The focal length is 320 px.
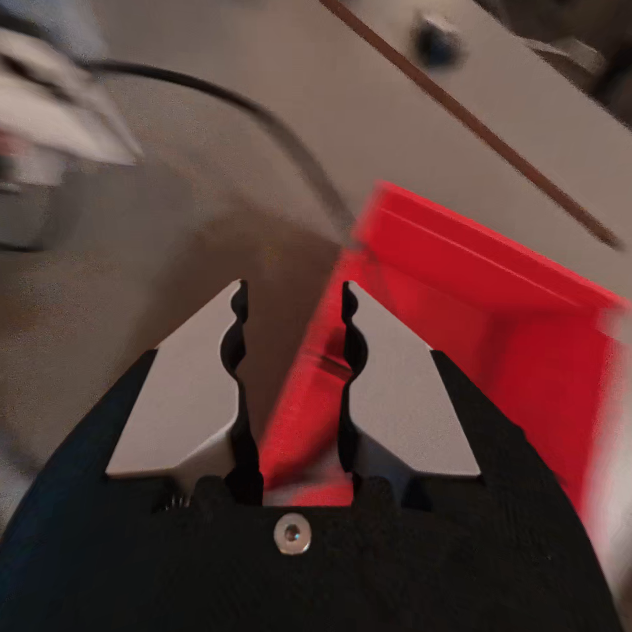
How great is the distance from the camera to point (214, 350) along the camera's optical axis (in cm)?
9.2

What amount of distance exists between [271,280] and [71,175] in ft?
0.751

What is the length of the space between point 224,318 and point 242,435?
0.044 meters

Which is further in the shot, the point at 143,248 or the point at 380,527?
the point at 143,248

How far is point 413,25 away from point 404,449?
55.6cm

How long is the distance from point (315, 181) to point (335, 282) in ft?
0.586

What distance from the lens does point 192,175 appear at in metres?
0.331

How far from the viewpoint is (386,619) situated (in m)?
0.043

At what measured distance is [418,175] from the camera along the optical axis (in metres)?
0.384

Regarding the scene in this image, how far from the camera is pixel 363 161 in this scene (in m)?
0.374

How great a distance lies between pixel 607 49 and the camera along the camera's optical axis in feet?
5.158

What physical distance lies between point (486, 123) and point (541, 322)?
0.880 ft

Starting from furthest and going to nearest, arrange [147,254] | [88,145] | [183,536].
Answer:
[147,254] → [88,145] → [183,536]

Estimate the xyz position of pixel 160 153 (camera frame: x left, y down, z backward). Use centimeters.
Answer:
(16.8, -17.4, -32.9)

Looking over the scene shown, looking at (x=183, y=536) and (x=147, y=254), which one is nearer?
(x=183, y=536)

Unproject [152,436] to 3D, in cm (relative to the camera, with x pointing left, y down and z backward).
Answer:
(3.6, 2.6, -6.7)

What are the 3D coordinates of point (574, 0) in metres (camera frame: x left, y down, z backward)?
(-1.224, -1.511, -1.599)

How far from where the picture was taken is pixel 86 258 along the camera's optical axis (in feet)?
0.970

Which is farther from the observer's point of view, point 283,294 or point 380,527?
point 283,294

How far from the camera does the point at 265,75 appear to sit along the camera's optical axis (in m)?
0.371

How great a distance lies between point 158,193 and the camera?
1.053ft

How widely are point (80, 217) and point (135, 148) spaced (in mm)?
93

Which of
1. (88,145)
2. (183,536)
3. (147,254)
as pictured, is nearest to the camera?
(183,536)
